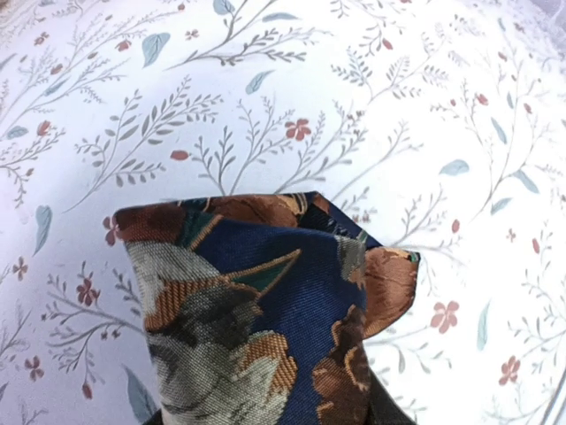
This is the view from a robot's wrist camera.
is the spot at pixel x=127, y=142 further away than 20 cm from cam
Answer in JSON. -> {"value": false}
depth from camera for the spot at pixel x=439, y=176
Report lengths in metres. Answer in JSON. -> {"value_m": 0.152}
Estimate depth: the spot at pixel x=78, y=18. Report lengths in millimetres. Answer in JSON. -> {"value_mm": 179}
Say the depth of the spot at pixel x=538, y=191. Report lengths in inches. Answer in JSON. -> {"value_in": 6.2}
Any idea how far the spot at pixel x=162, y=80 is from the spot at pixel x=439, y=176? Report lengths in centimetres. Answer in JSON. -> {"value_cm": 17.0}
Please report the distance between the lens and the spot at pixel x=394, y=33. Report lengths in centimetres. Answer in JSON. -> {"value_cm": 18.7}
